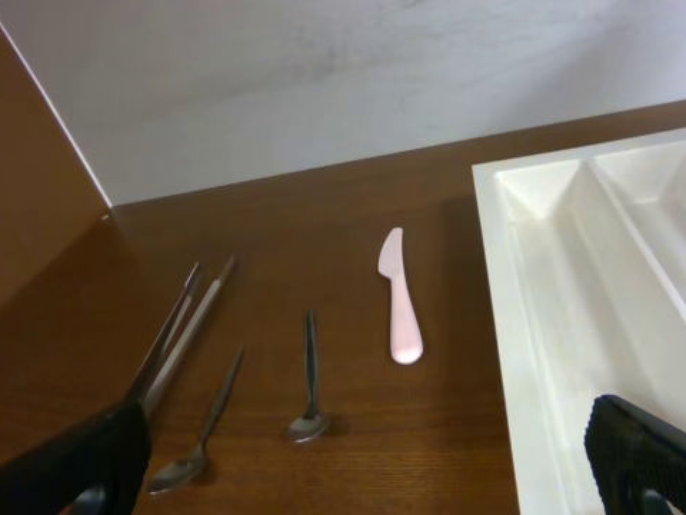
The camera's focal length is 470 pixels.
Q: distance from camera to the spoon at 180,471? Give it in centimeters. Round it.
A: Close to 28 cm.
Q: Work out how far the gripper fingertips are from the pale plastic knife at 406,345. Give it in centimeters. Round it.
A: Roughly 22 cm.
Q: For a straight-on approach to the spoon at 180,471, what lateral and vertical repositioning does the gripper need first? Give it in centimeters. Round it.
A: Move the gripper 12 cm to the left and 17 cm down.
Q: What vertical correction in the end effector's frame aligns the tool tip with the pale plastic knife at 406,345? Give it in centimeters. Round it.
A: The up/down offset of the pale plastic knife at 406,345 from the tool axis, in the gripper frame, is 12 cm down.
